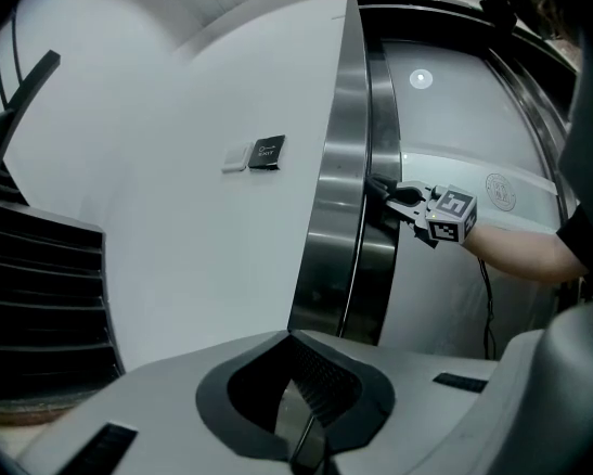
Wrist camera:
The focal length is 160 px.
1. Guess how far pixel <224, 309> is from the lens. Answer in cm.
34.1cm.
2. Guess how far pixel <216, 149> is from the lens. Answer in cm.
48.5cm.
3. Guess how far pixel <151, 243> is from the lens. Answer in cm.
53.0cm.
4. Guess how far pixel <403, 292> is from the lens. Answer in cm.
33.5cm.
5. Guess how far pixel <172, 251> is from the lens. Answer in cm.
46.0cm.
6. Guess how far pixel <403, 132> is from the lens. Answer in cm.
43.0cm.
